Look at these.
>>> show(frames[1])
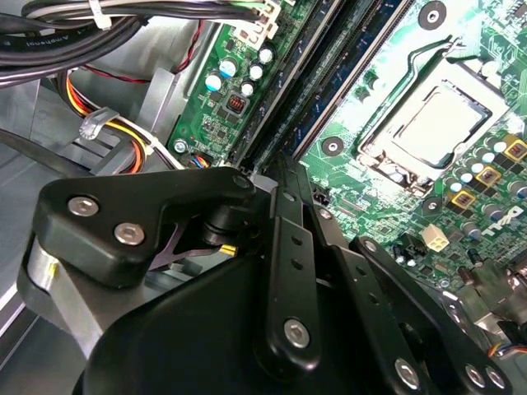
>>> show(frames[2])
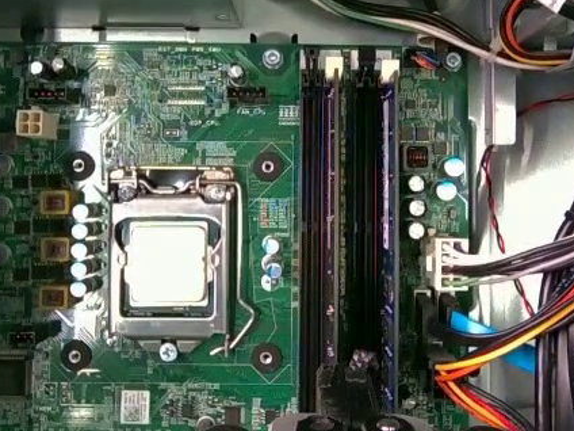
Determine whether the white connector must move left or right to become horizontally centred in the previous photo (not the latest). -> Left.
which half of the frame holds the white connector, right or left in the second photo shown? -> Left.
